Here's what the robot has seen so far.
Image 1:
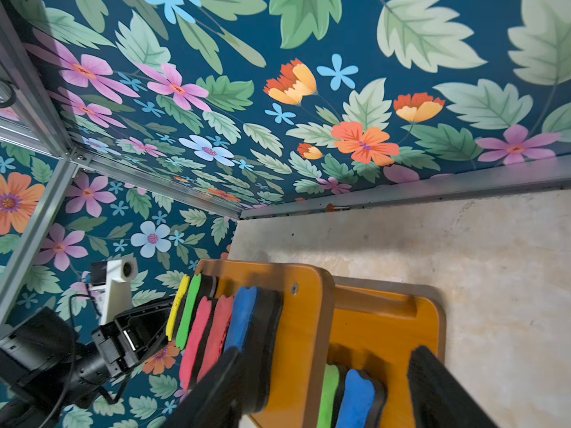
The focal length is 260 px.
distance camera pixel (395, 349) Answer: 25.2 centimetres.
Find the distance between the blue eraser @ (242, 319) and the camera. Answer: 18.5 centimetres.
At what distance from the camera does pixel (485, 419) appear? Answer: 5.9 centimetres.
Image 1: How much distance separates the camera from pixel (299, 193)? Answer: 49.8 centimetres.
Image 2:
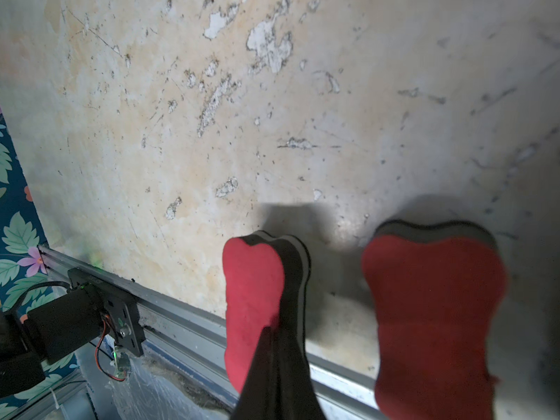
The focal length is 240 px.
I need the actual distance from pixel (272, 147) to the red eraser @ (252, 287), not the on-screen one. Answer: 6.0 centimetres.
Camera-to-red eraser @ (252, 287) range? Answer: 10.1 centimetres.
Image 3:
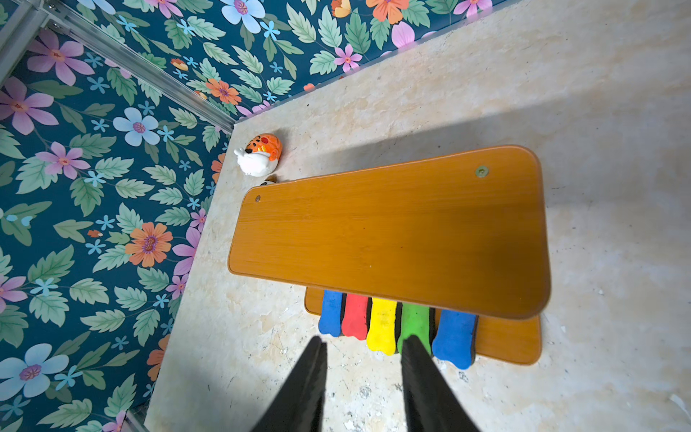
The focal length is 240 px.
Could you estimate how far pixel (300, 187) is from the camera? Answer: 24.7 centimetres.
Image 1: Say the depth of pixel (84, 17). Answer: 24.8 centimetres.
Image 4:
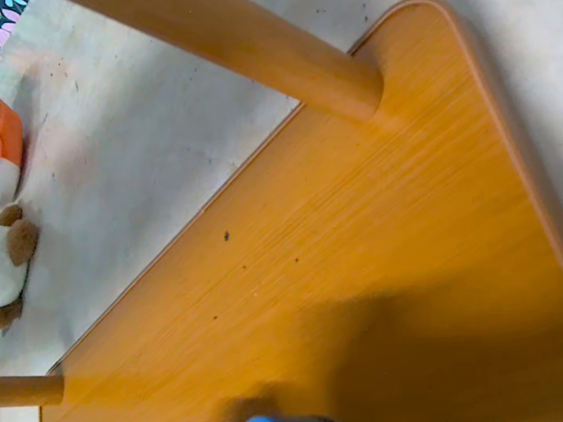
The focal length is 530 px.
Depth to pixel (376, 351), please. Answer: 13.5 centimetres.
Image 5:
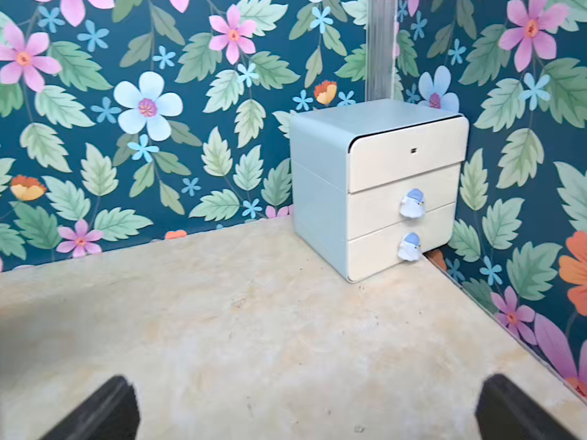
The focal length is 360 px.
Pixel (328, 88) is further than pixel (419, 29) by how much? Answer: 8.4 centimetres.
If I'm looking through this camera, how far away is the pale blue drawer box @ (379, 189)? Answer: 38.7 centimetres.
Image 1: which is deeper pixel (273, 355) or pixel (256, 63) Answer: Pixel (256, 63).
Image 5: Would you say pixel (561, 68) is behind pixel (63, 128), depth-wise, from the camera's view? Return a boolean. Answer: False
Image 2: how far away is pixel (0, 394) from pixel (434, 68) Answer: 39.3 centimetres.
